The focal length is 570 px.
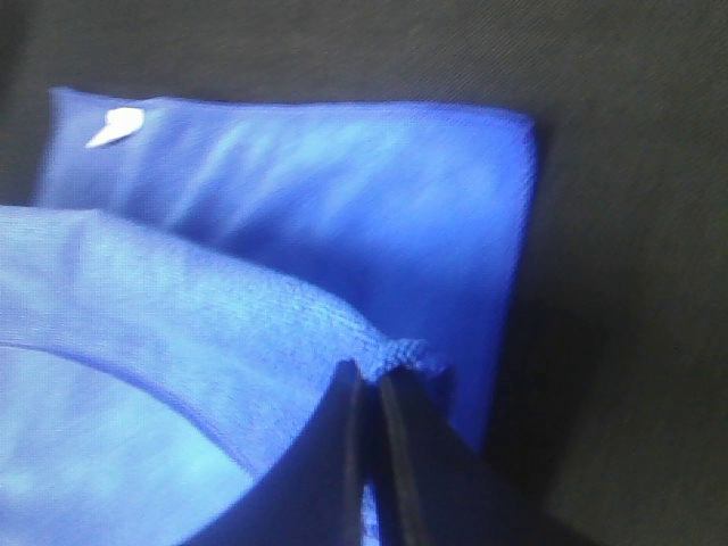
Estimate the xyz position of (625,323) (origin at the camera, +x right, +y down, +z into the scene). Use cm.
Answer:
(8.5, 2.3, 18.7)

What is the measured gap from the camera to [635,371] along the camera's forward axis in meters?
0.184

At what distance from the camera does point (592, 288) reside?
0.193 metres

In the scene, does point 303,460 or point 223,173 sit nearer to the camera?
point 303,460

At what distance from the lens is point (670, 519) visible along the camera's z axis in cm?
17.5

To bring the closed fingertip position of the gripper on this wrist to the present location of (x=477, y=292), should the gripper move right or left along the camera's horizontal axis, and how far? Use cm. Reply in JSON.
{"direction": "right", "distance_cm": 4.1}

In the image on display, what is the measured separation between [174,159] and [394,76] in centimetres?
12.1

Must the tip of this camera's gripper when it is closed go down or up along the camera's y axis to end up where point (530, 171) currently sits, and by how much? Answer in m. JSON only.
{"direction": "up", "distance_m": 0.061}

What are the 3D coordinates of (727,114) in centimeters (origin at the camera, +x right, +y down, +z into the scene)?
(11.4, -4.4, 18.1)

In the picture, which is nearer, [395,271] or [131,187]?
[395,271]

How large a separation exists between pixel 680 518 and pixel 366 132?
17.3 cm

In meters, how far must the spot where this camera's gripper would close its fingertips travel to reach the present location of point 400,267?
0.103

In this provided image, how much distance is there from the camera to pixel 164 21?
0.308 metres

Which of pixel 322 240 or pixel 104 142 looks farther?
pixel 104 142

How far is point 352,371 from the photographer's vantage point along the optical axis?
0.357 ft

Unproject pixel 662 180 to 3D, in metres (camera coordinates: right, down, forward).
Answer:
(0.097, -0.024, 0.187)

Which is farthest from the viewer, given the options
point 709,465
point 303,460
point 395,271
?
point 395,271

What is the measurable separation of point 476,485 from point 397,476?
0.010 metres

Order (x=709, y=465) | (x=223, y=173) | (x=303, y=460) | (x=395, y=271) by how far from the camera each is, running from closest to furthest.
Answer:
(x=303, y=460) < (x=709, y=465) < (x=395, y=271) < (x=223, y=173)

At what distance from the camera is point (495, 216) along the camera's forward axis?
0.681ft

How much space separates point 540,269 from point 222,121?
16.7 centimetres

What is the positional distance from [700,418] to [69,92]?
0.348 metres

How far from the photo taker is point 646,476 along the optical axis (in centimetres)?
17.9

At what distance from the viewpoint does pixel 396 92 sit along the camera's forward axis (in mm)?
237

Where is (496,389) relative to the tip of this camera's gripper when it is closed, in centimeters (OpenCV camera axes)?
(4.7, 1.7, 8.3)

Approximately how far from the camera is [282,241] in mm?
246

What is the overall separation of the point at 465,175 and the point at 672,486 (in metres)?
0.121
